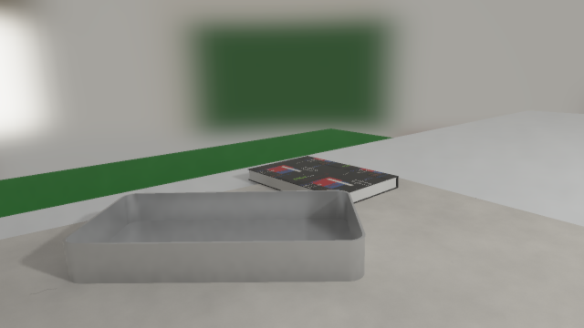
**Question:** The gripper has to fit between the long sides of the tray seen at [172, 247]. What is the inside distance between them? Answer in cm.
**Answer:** Approx. 12.9 cm.

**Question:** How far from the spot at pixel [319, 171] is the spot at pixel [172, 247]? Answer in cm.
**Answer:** Approx. 30.8 cm.

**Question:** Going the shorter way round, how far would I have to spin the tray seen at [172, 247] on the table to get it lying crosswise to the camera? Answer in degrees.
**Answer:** Approx. 1 degree.

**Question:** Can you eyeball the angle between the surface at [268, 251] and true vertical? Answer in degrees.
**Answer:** Approx. 0 degrees.

